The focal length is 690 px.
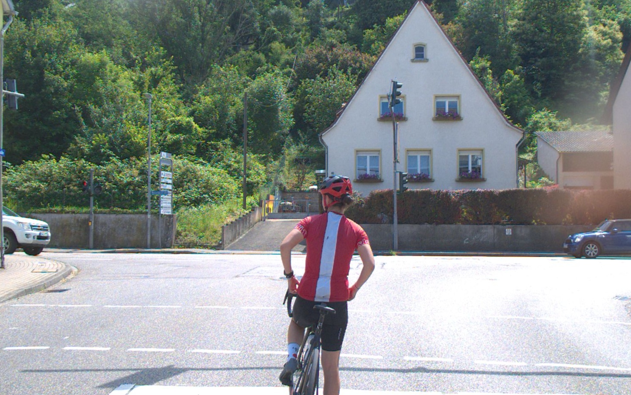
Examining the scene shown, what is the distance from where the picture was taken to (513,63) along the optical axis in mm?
70980

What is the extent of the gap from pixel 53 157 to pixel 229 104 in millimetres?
15862

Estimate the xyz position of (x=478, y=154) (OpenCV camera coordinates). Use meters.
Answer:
(8.28, -2.08, 35.03)

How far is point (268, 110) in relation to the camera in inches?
2158

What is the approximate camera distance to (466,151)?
3500cm

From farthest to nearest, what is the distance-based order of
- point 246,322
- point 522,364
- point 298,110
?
1. point 298,110
2. point 246,322
3. point 522,364

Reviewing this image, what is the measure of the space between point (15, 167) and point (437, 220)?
77.0 ft

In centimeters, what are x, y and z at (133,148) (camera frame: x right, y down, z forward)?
(-939, -243, 3547)

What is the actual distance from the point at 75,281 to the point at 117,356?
843 centimetres

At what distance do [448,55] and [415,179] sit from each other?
20.5 feet

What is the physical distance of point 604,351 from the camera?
754 centimetres

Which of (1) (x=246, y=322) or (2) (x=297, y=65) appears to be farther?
(2) (x=297, y=65)

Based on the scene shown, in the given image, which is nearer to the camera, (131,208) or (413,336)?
(413,336)

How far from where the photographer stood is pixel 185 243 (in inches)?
1205

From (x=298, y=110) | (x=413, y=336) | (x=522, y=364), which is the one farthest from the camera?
(x=298, y=110)

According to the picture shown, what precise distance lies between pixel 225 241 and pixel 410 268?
576 inches

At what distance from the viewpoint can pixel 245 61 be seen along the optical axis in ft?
255

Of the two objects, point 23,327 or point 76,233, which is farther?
point 76,233

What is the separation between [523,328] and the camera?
29.4 feet

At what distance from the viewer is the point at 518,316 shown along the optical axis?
992 cm

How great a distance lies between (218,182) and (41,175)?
9089 mm

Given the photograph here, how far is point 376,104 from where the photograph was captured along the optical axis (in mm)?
35141

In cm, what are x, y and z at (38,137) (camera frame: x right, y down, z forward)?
(-1645, -337, 4089)
